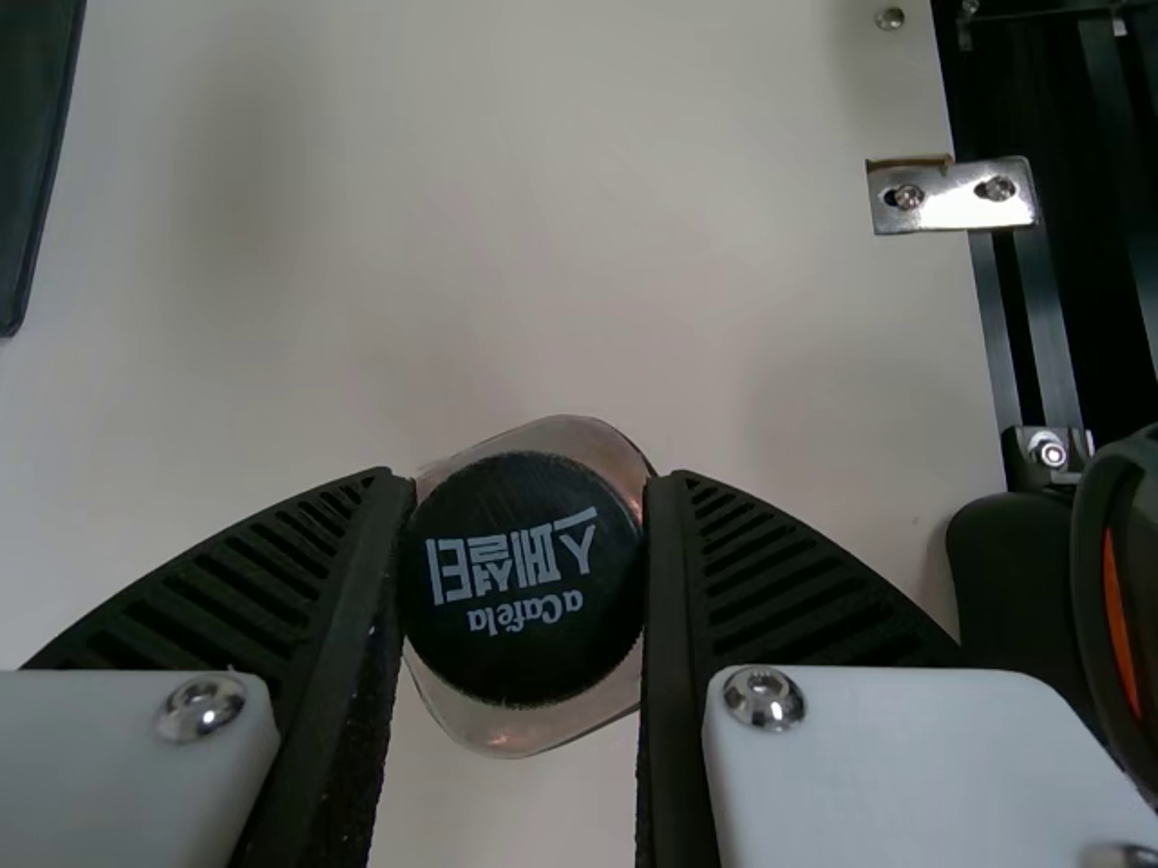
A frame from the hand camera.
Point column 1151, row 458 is 95 millimeters above the work surface.
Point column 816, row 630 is 207 millimeters above the work surface.
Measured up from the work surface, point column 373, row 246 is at 0 millimeters.
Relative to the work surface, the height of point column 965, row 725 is 224 millimeters.
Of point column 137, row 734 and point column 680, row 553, point column 137, row 734 is higher.
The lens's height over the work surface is 296 millimeters.
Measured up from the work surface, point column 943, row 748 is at 226 millimeters.
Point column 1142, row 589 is 82 millimeters above the work surface.
